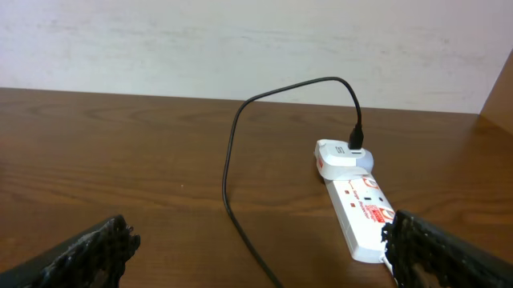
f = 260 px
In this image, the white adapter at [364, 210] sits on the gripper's right.
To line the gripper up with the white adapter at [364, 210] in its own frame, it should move 12 centimetres to the right and 12 centimetres down.
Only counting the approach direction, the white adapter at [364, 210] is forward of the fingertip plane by 16 centimetres.
